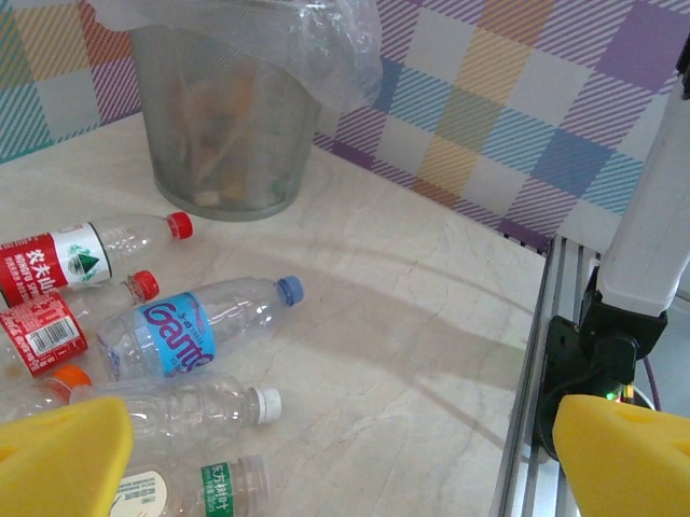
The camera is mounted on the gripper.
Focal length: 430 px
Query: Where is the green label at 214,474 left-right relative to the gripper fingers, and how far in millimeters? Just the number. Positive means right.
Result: -91
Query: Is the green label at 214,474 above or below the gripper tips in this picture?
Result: below
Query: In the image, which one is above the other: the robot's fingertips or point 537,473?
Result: the robot's fingertips
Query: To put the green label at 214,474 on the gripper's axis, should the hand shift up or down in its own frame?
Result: down
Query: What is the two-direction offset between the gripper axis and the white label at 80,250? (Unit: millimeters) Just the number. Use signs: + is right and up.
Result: -252, -99
